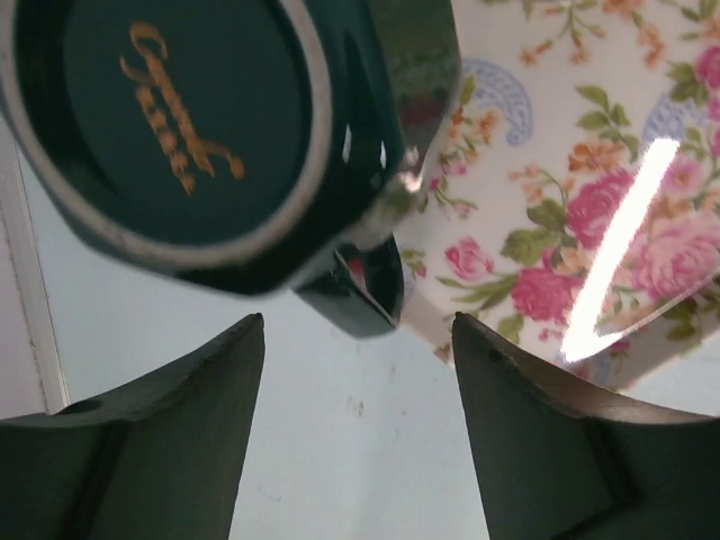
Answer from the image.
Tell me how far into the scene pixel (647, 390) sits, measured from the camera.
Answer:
Somewhere near 19.0 centimetres.
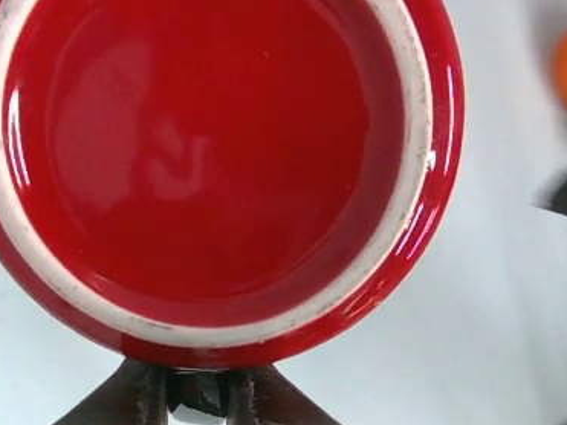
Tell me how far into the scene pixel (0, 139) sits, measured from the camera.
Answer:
Somewhere near 9.0 centimetres.
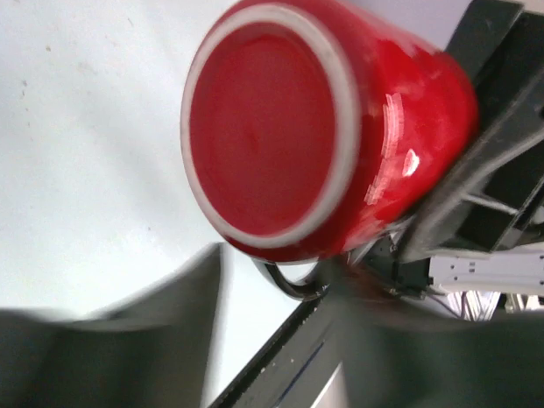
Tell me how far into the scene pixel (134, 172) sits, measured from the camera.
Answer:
Somewhere near 40.5 centimetres.
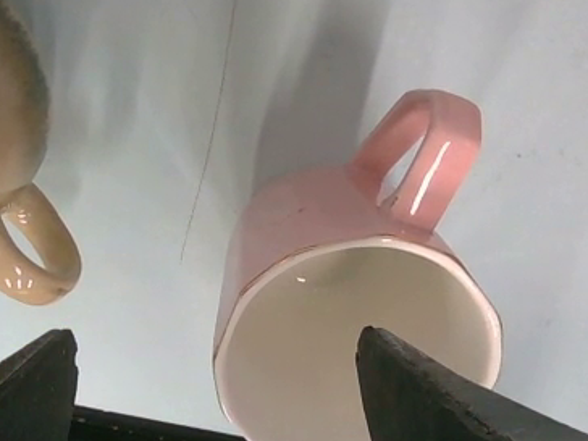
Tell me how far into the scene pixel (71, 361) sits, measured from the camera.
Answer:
Somewhere near 13.9 centimetres.
